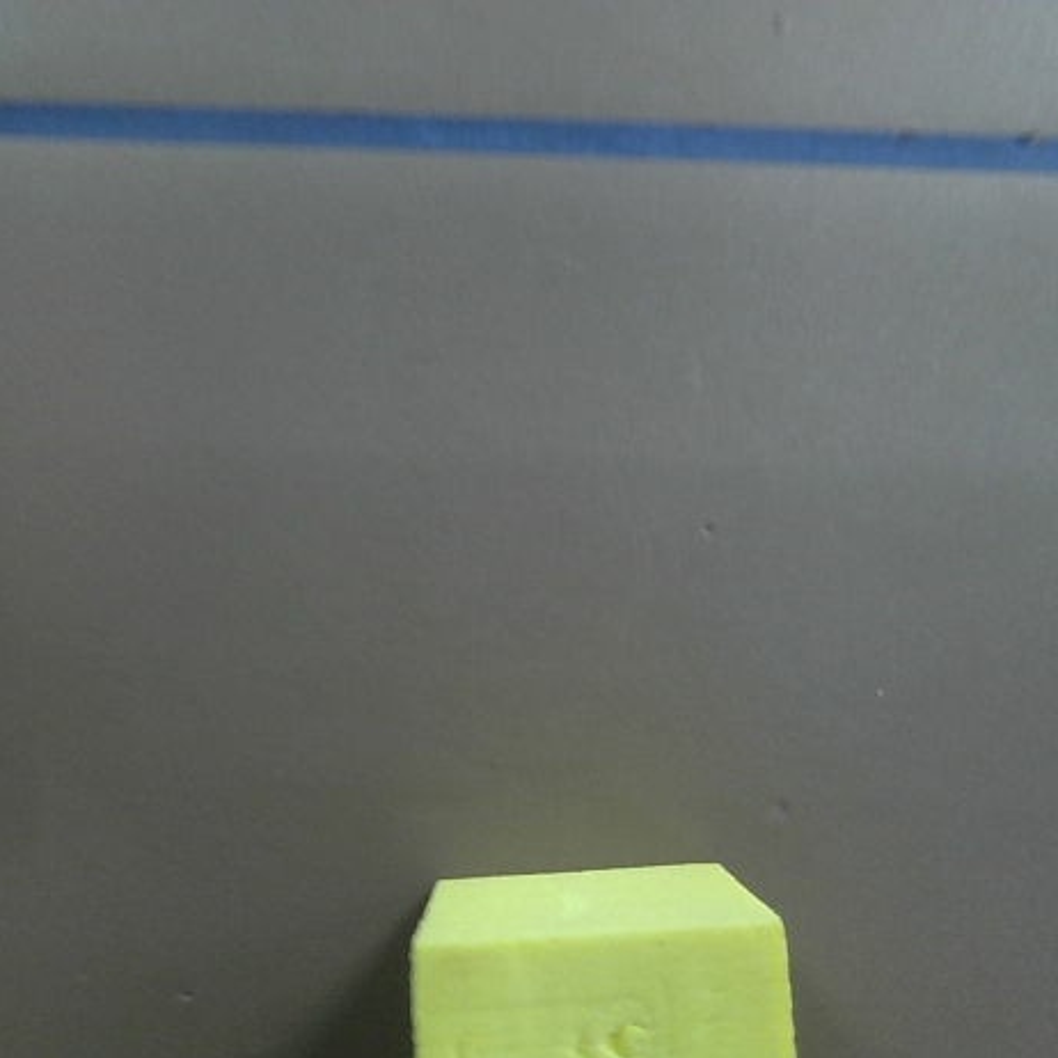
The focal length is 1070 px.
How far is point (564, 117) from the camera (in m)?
0.259
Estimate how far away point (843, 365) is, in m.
0.251
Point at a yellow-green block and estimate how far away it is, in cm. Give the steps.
Pixel: (596, 983)
Opposite edges: (413, 981), (786, 981)
Size in pixels = 786 - 413 = 373 px
True size ≈ 6.1 cm
Depth = focal length × true size / size in pixels = 1070 × 6.1 / 373 = 17.5 cm
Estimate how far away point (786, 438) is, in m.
0.248
